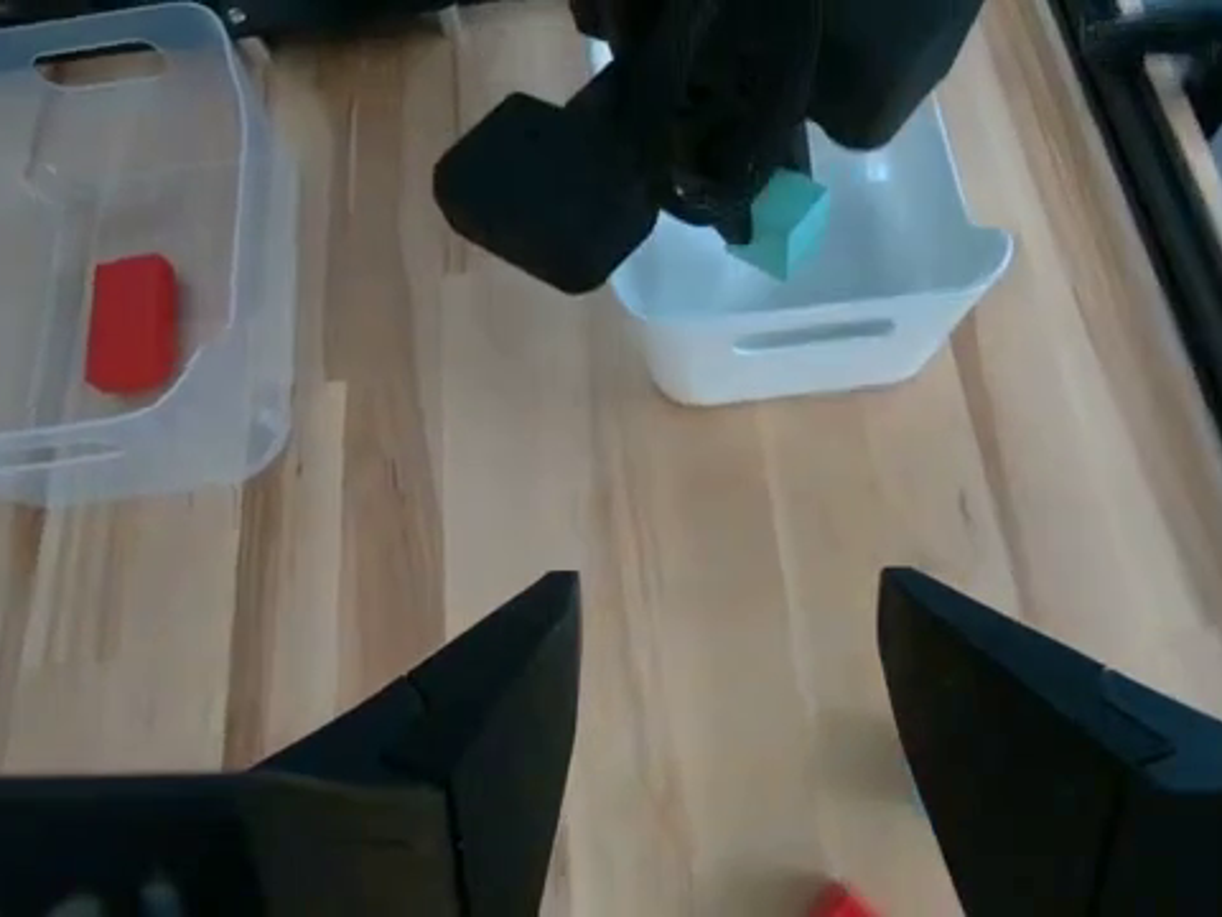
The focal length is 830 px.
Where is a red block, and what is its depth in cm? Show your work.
Location: (133, 281)
Endpoints: (90, 324), (176, 324)
Apparent span = 176 − 90 = 86 px
Physical span ≈ 3.7 cm
Distance from the camera = focal length × physical span ÷ apparent span = 830 × 3.7 ÷ 86 = 35.7 cm
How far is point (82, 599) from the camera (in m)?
0.340
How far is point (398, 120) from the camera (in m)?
0.424
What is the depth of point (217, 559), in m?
0.343
